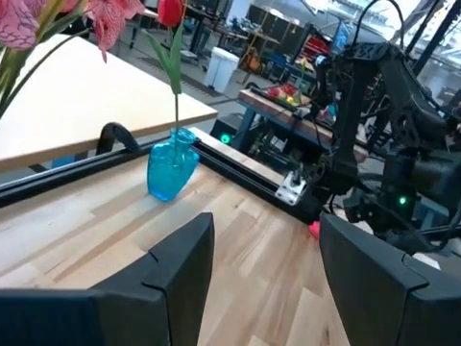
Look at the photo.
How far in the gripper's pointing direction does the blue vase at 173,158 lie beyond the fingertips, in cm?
Estimated 41.0 cm.
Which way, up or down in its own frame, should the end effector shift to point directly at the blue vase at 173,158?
It's down.
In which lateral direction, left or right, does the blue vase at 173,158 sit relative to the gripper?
The blue vase at 173,158? left.
